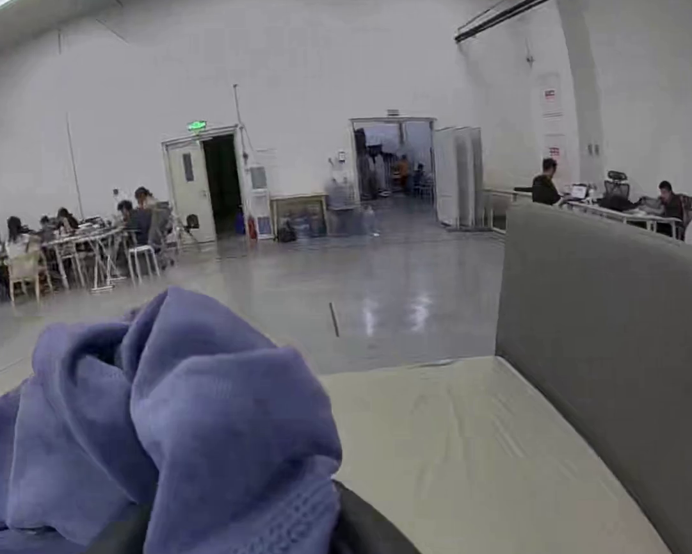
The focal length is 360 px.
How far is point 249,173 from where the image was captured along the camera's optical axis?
6.397 m

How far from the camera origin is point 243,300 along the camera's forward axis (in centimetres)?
347.8

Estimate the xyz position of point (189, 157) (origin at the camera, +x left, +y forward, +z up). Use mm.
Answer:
(2849, 6294, 2351)

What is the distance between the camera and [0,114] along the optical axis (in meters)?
4.868

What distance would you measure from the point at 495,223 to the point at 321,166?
353.9cm

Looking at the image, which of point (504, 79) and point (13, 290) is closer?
point (13, 290)

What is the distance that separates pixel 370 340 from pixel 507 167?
256.57 inches

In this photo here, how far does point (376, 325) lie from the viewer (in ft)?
9.023

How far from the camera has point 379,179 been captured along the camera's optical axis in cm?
753.8

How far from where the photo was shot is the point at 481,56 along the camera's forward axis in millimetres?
6689

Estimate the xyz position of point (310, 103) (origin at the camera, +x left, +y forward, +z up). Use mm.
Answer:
(520, 6409, 3257)

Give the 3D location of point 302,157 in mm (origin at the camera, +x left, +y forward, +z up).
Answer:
(736, 6638, 2253)

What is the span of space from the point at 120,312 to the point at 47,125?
5.514 m

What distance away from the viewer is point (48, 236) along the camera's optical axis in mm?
4189

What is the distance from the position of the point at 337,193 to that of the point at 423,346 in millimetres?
4678

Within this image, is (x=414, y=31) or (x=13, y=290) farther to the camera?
(x=414, y=31)

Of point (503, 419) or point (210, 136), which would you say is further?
point (210, 136)

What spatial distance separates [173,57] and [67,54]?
7.783 ft

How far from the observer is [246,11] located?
5.660m

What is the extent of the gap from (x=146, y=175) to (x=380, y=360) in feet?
20.033

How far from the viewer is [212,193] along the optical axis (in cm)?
661.8

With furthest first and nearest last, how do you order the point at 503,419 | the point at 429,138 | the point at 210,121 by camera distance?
the point at 429,138
the point at 210,121
the point at 503,419

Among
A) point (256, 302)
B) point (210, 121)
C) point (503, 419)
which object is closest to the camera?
point (503, 419)
